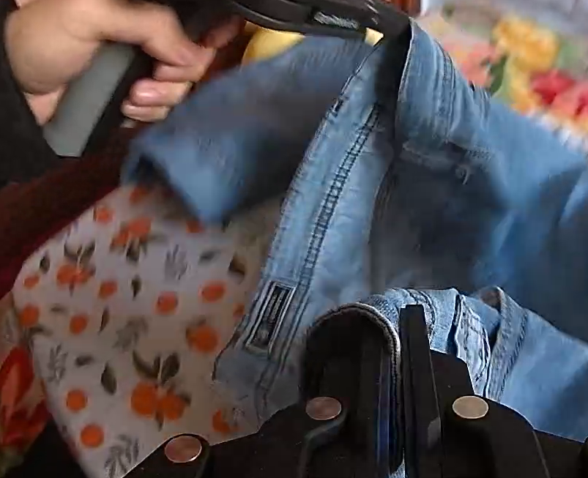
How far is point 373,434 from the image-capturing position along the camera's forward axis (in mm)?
80

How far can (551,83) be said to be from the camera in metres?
0.954

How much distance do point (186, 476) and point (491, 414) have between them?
58 mm

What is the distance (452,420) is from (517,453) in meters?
0.015

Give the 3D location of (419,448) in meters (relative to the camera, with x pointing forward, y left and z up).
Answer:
(0.075, -0.021, -0.039)

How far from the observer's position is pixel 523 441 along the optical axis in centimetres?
6.7

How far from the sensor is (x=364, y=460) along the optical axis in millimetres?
75

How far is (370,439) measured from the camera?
79mm

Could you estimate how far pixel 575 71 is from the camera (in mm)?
986

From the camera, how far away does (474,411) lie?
0.078 metres

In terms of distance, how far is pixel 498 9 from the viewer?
48.31 inches

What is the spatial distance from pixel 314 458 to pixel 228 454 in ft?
0.057

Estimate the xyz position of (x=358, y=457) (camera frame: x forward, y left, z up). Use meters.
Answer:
(0.075, -0.010, -0.040)

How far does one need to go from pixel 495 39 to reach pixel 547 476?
129.1 centimetres

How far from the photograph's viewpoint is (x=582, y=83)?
947 mm

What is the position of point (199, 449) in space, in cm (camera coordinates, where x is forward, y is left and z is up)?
(8.0, 2.0, -4.0)
